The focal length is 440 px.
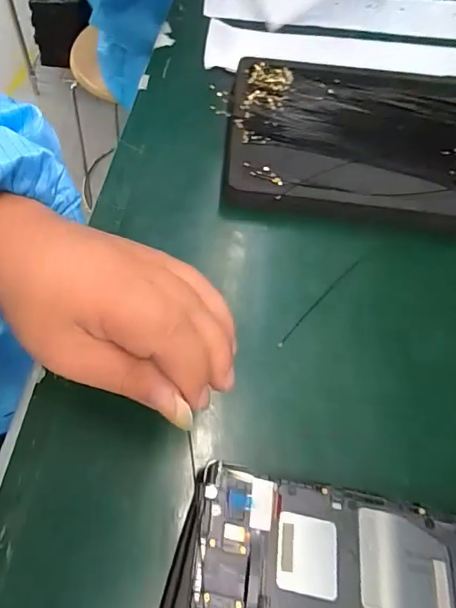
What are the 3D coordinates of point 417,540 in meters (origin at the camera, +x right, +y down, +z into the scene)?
(0.086, 0.111, 0.246)

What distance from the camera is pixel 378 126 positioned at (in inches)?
14.87

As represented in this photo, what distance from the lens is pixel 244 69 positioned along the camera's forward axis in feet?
1.26

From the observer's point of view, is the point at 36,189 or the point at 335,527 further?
the point at 335,527

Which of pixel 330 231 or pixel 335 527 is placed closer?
pixel 335 527

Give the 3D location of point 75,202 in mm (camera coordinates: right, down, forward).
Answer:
(-82, -56, 217)

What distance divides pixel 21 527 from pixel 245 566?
0.12 m

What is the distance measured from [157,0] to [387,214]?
531mm

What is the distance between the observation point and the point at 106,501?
250 millimetres

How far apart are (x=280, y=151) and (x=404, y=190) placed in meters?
0.10

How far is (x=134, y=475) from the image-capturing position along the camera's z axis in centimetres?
25.9

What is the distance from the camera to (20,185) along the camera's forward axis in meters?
0.19

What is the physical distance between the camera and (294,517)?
0.24m

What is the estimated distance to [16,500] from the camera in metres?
0.24

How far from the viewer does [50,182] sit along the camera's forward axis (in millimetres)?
200

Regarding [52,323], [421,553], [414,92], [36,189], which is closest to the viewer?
[52,323]

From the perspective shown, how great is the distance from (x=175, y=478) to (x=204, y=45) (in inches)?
15.37

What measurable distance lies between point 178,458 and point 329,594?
0.09m

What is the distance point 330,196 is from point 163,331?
221mm

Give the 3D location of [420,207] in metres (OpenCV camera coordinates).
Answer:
(0.132, -0.074, 0.344)

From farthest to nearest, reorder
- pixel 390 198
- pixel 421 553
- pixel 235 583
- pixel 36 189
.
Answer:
pixel 390 198, pixel 421 553, pixel 235 583, pixel 36 189

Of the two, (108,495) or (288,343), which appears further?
(288,343)

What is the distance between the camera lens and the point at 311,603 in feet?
0.74
